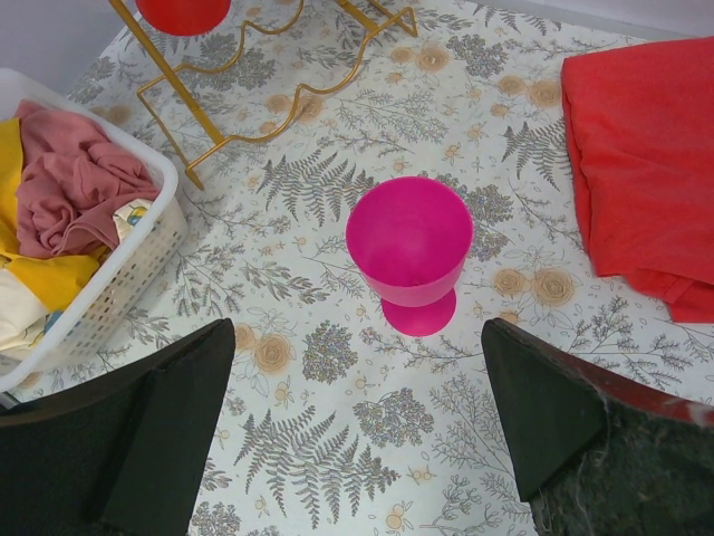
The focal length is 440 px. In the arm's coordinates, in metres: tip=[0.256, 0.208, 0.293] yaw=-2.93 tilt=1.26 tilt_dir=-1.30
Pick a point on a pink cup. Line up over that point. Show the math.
Pink cup: pixel (409, 229)
Going straight down, the gripper lands at: (416, 405)
Offset right in the picture ≈ 0.009 m
Offset up in the picture ≈ 0.130 m
Picture right, in the arm's axes = (cos(yaw), sin(yaw)) = (cos(-2.93), sin(-2.93)) = (-0.978, -0.210)
Picture up, in the arm's axes = (-sin(yaw), cos(yaw)) = (0.210, -0.978)
Move = offset right · picture right + offset up · picture up = 0.009 · (-0.978, -0.210) + 0.130 · (0.210, -0.978) = (0.018, -0.129) m
Goal = tip + move = (0.256, 0.208) + (0.018, -0.129) = (0.274, 0.079) m
Length of the move = √(0.018² + (-0.129)²) = 0.130 m
Lined up to begin with (within 0.02 m)? 0.130 ≥ 0.02, so no
